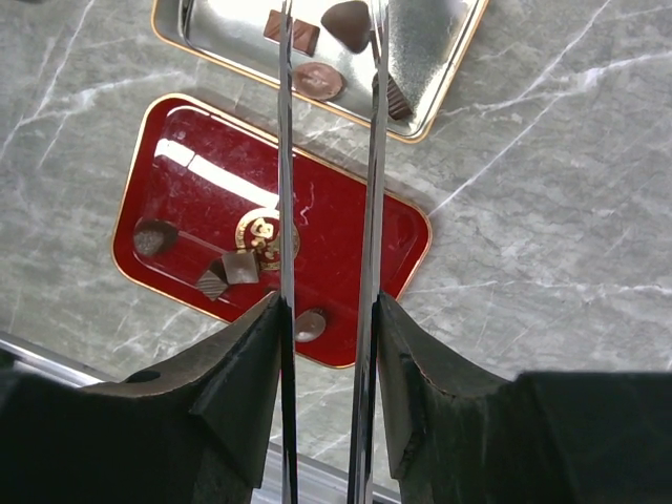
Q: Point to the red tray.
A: 347,221
